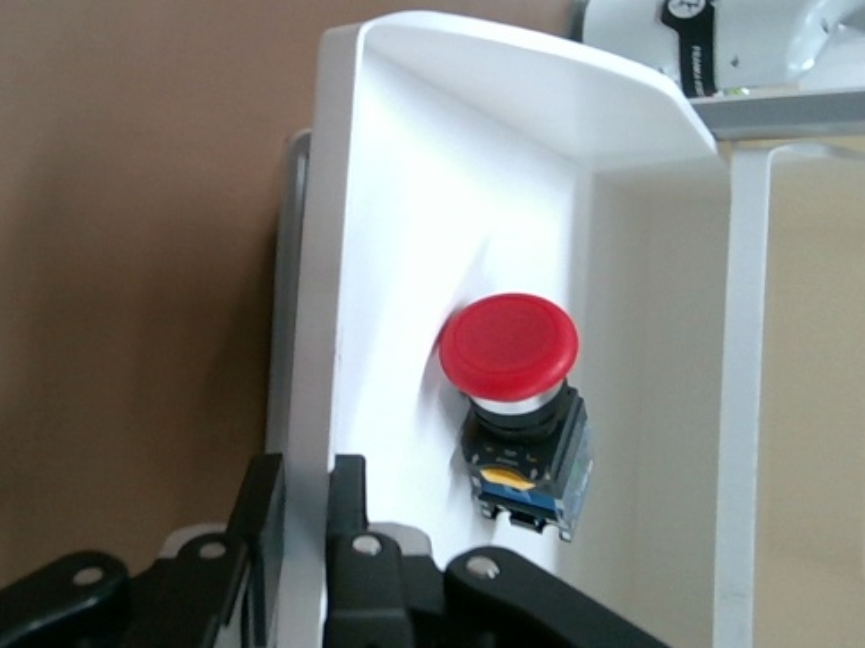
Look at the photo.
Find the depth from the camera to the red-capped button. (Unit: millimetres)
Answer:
The camera is separated from the red-capped button by 224 millimetres.
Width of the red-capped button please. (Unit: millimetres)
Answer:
The real width of the red-capped button is roughly 44 millimetres.
